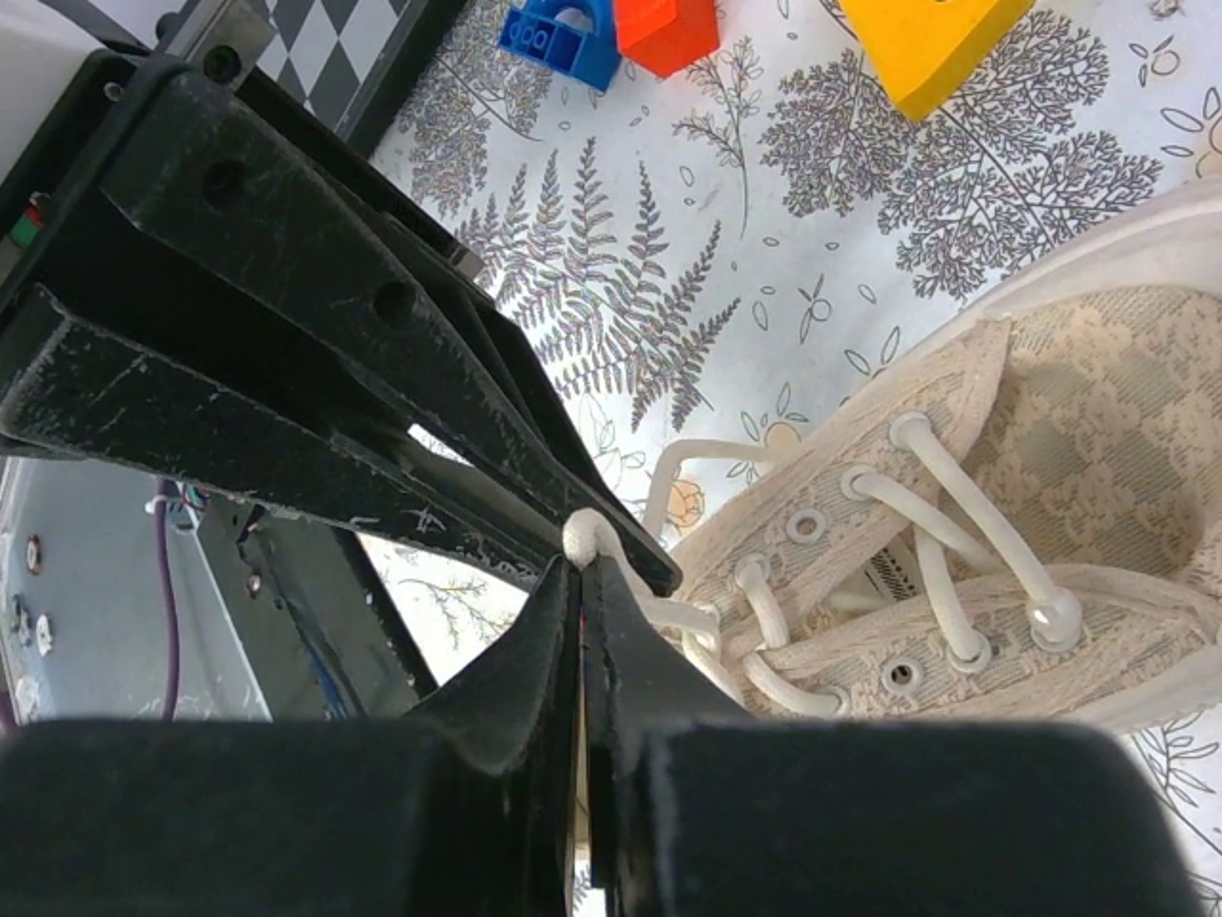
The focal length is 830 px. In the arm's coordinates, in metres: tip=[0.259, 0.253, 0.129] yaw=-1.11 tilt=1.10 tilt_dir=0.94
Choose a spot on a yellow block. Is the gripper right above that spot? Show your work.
Yellow block: at (932, 39)
Going straight down, the gripper lands at: (751, 554)
Error right in the image: about 0.026 m
Error up in the image: about 0.134 m
Image right, in the arm's axes = (cos(yaw), sin(yaw)) = (cos(-1.11), sin(-1.11)) = (0.445, -0.896)
Image up, in the arm's axes = (-sin(yaw), cos(yaw)) = (0.896, 0.445)
Move = error right * image right + error up * image up = 0.026 * (0.445, -0.896) + 0.134 * (0.896, 0.445) = (0.132, 0.036) m
New position = tip + move = (0.259, 0.253) + (0.132, 0.036) = (0.391, 0.289) m
Length of the move = sqrt(0.132^2 + 0.036^2) = 0.137 m
Lined up (within 0.02 m)? 0.137 >= 0.02, so no
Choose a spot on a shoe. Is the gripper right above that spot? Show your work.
Shoe: at (1066, 533)
Going straight down, the gripper lands at: (751, 554)
Error right in the image: about 0.058 m
Error up in the image: about 0.005 m
Image right, in the arm's axes = (cos(yaw), sin(yaw)) = (cos(-1.11), sin(-1.11)) = (0.445, -0.896)
Image up, in the arm's axes = (-sin(yaw), cos(yaw)) = (0.896, 0.445)
Move = error right * image right + error up * image up = 0.058 * (0.445, -0.896) + 0.005 * (0.896, 0.445) = (0.030, -0.050) m
New position = tip + move = (0.259, 0.253) + (0.030, -0.050) = (0.289, 0.203) m
Length of the move = sqrt(0.030^2 + (-0.050)^2) = 0.058 m
Lined up (within 0.02 m)? 0.058 >= 0.02, so no
